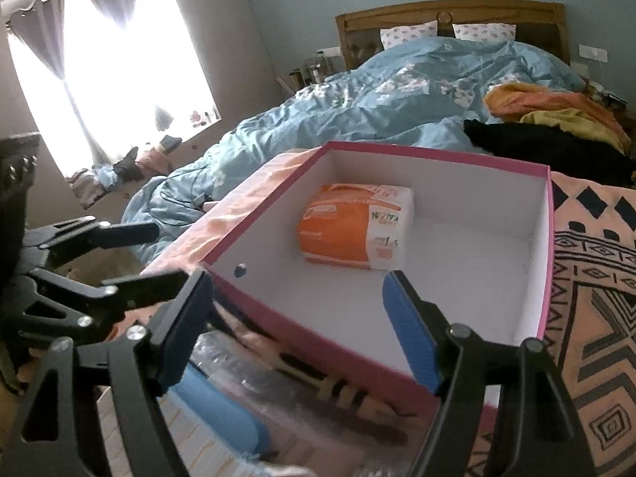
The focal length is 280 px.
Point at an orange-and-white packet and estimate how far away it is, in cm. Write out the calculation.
Pixel: (357, 226)
Endpoints: (350, 266), (359, 184)
Size in the image = sqrt((359 - 350)^2 + (266 - 184)^2) = 82 px
Physical size ≈ 9.7 cm
Distance from the camera = focal length * physical size / size in the image = 280 * 9.7 / 82 = 33.1 cm
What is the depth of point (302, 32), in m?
2.250
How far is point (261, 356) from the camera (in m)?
0.265
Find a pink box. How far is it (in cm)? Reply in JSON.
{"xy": [480, 244], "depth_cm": 28.5}
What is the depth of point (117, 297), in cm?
11.7
